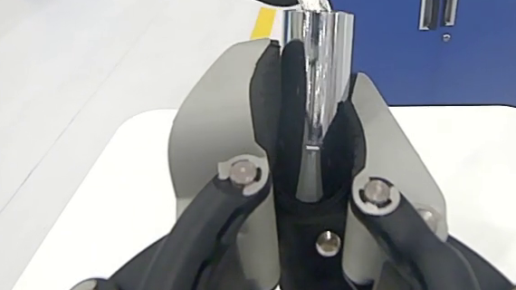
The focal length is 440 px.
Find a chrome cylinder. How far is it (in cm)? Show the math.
Location: (325, 33)
Edges: (318, 12), (318, 200)
Span in the image = 200 − 12 = 188 px
True span ≈ 4.7 cm
Depth = focal length × true span / span in the image = 440 × 4.7 / 188 = 11.0 cm
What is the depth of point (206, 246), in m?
0.079
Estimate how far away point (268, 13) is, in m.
2.437
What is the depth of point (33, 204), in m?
1.299
